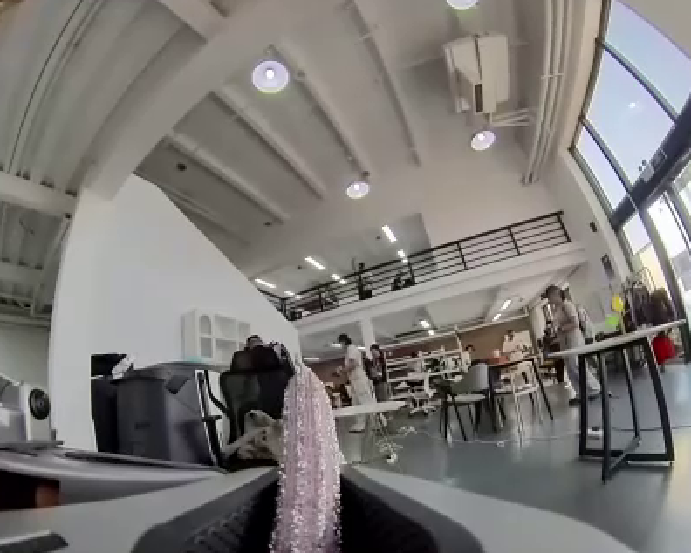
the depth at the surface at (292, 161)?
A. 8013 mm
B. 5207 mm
B. 5207 mm
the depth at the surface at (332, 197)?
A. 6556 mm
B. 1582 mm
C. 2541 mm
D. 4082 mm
A. 6556 mm
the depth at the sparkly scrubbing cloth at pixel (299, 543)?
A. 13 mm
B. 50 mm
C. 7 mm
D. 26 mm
B. 50 mm
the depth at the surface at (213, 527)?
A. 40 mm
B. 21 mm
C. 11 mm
A. 40 mm
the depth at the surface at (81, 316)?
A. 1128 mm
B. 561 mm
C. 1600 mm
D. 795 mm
A. 1128 mm
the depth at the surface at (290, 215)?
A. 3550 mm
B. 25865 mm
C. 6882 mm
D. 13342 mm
C. 6882 mm
